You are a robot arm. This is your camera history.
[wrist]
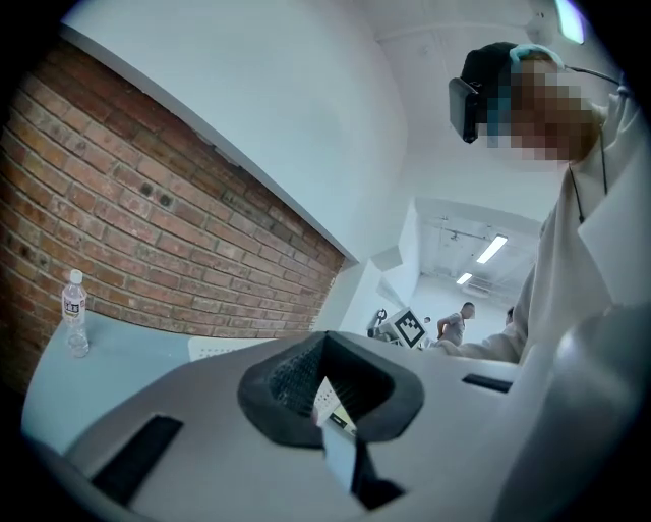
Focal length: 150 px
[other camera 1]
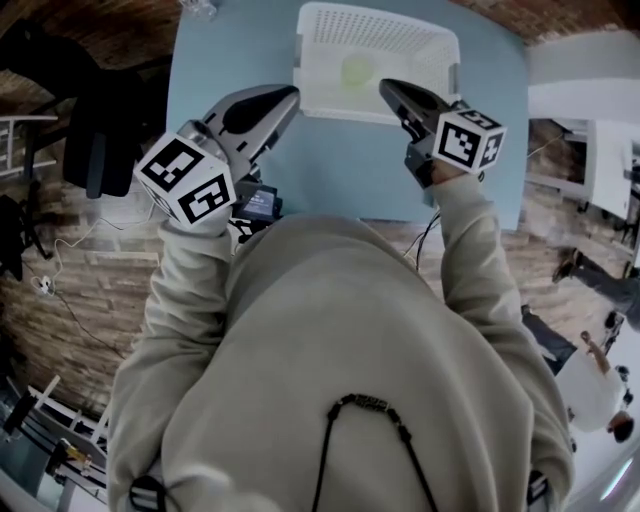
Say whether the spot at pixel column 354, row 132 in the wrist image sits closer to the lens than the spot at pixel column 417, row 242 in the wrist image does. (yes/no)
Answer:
Yes.
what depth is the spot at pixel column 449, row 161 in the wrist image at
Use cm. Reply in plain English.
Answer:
I'd estimate 109.7 cm.
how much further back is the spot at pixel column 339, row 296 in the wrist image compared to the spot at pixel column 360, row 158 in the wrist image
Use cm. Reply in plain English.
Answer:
Around 31.8 cm, I think.
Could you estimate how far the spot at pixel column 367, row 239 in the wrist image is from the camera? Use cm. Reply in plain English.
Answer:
112.2 cm.
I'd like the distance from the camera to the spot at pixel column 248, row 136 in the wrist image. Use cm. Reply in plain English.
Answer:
Depth: 36.7 cm.
